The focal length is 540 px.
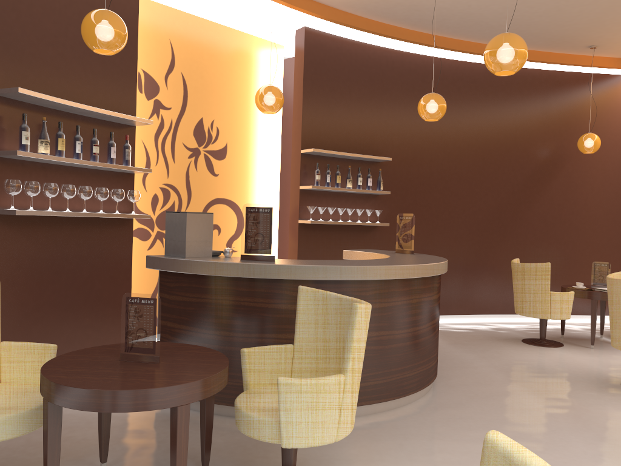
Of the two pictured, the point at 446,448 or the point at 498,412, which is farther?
the point at 498,412

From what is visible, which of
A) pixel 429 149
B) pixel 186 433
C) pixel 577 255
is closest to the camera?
pixel 186 433

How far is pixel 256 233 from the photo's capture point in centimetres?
392

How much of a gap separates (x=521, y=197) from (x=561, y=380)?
3.72 meters

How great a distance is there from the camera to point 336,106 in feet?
22.8

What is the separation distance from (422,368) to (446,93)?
474 centimetres

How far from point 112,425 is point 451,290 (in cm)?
546

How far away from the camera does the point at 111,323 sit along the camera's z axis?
496 centimetres

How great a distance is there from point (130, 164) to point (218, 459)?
9.27 feet

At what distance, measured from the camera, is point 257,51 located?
707 centimetres

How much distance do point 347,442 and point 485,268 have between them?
5200 millimetres

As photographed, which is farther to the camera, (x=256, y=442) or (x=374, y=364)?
(x=374, y=364)

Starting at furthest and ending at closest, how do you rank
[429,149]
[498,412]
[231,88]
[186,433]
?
[429,149] → [231,88] → [498,412] → [186,433]

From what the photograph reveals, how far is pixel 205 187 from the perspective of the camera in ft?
21.6

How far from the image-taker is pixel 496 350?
20.1 ft

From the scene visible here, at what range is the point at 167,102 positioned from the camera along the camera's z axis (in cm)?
618

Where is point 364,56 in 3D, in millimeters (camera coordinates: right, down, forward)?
(723, -2346, 7161)

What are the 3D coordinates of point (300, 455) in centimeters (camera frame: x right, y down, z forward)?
(-6, 133, 321)

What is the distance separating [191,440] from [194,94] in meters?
4.29

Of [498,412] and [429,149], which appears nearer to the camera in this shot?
[498,412]

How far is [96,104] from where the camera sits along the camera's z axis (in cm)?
472

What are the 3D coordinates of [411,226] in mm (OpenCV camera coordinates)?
(1028, -65, 5478)

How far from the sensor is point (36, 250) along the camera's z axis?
4271 mm
